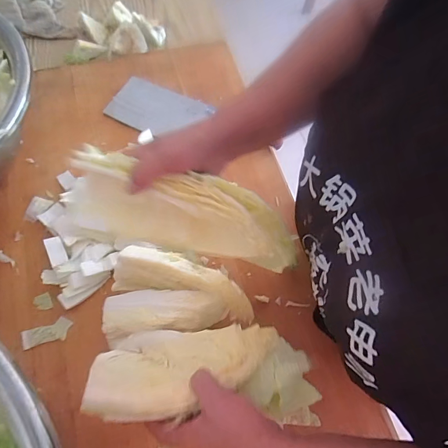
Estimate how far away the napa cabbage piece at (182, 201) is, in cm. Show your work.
Opposite edges: (74, 192), (296, 248)
Real span ≈ 21.9 cm
Span in the image = sqrt((296 - 74)^2 + (248 - 192)^2) = 229 px
Focal length ≈ 340 px
Depth = focal length * real span / span in the image = 340 * 21.9 / 229 = 32.5 cm
